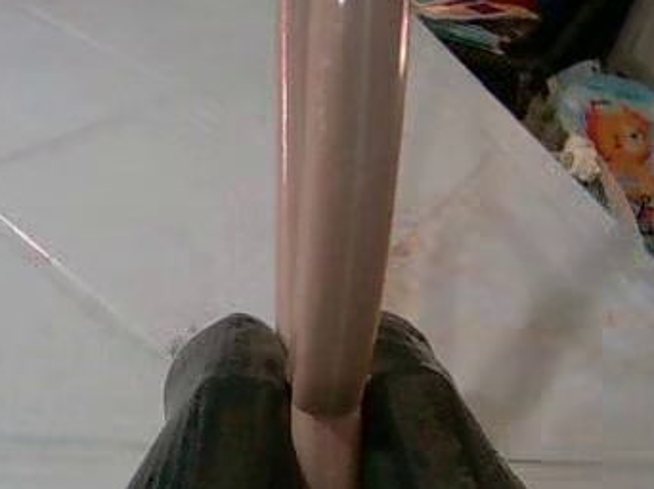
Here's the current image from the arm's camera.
Prompt: Is the spot at <52, 375> more in the foreground than the spot at <480, 178>? True or false?
Response: true

Prompt: Depth difference? the spot at <517, 132> vs. the spot at <171, 434>. [inches] No need to be exact. Number only.
Response: 13

Prompt: Guess how far the spot at <87, 251> is from the lens. [inches] No need to be exact. Number only.
Response: 9

Prompt: I want to know how far the spot at <314, 446> is from the spot at <517, 132>. [inches] No need to be exact. Number only.
Response: 14

Prompt: Which is further off, the spot at <572, 394> or the spot at <314, 446>?
Response: spot at <572, 394>

Prompt: The spot at <572, 394> and the spot at <52, 375>: distance in inches? No need to be exact. Number only.
Response: 5

Prompt: Judging from the image, how far is the spot at <171, 434> from the spot at <87, 251> in inches? No need to be exact. Number only.
Response: 6

